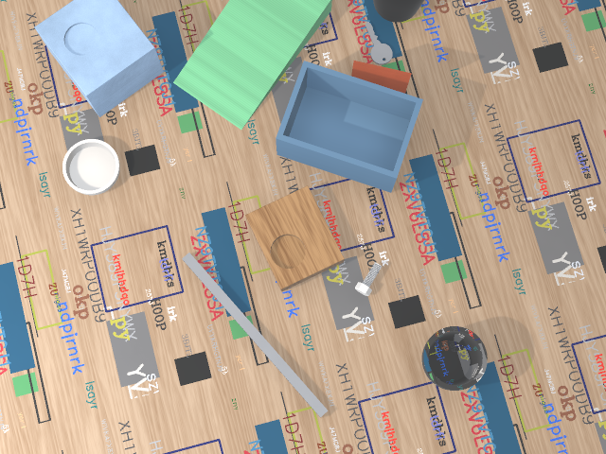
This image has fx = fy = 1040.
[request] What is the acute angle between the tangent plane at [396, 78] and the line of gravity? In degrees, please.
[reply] approximately 0°
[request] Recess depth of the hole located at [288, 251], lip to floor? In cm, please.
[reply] approximately 0.7 centimeters
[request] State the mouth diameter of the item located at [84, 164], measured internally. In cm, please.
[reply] approximately 5.6 centimeters
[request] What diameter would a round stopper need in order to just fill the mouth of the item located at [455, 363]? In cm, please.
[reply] approximately 5.7 centimeters
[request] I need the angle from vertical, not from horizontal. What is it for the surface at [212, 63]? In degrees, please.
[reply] approximately 78°
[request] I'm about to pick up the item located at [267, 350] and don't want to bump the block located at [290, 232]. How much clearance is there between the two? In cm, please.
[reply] approximately 4.8 centimeters
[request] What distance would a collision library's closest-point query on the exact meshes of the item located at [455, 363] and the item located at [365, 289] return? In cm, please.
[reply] approximately 8.2 centimeters
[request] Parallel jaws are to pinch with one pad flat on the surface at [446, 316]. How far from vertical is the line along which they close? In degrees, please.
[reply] approximately 0°
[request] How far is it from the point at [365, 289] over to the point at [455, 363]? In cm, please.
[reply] approximately 12.7 centimeters
